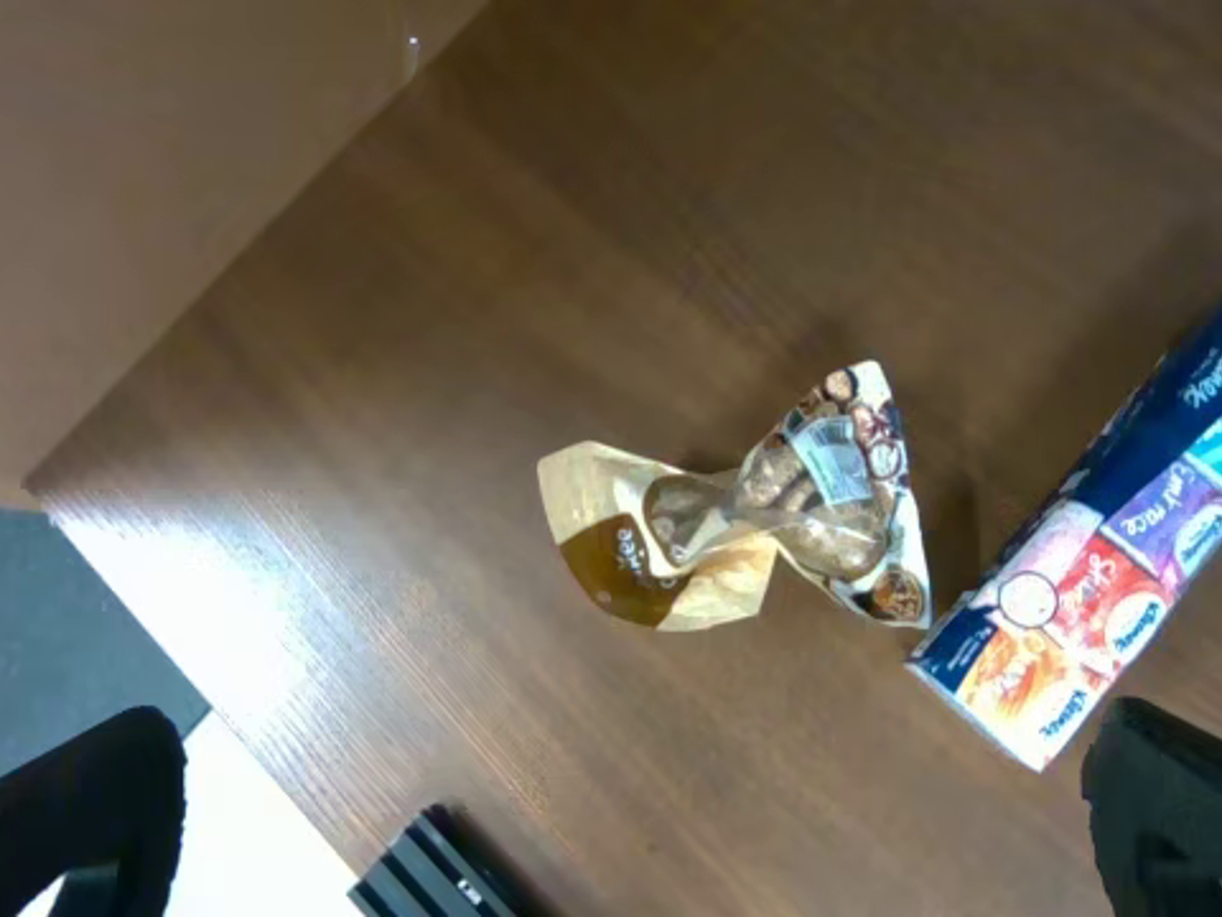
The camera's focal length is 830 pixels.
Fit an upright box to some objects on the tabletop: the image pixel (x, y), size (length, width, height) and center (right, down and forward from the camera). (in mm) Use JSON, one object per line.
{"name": "clear plastic snack bag", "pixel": [660, 546], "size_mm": [192, 136, 60], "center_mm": [68, 34, 453]}

